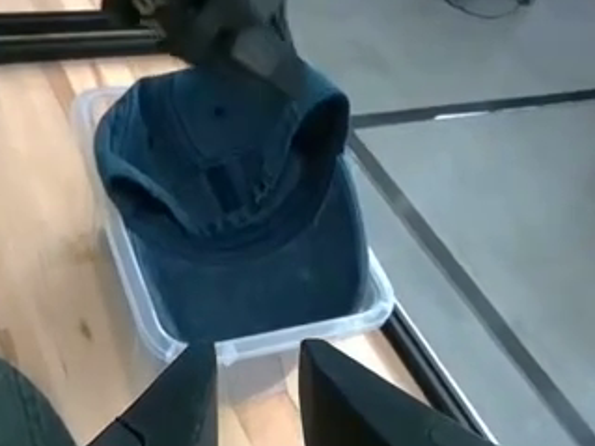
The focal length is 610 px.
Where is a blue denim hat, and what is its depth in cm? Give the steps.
Position in the image: (217, 152)
Opposite edges: (121, 214), (351, 186)
Size in the image = √((351 - 121)² + (214 - 186)²) = 232 px
True size ≈ 16.9 cm
Depth = focal length · true size / size in the image = 610 · 16.9 / 232 = 44.4 cm
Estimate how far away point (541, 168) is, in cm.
242.8
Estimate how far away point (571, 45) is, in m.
3.186
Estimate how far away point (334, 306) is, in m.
0.457
